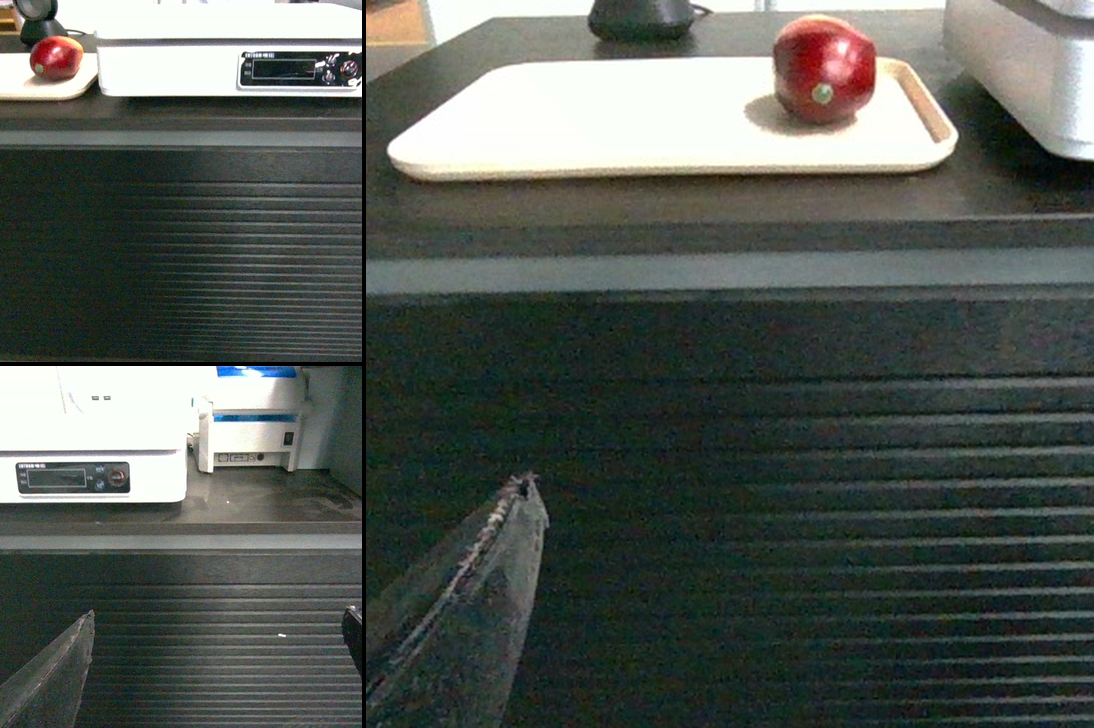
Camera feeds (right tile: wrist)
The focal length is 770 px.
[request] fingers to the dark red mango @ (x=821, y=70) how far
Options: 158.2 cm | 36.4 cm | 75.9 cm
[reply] 36.4 cm
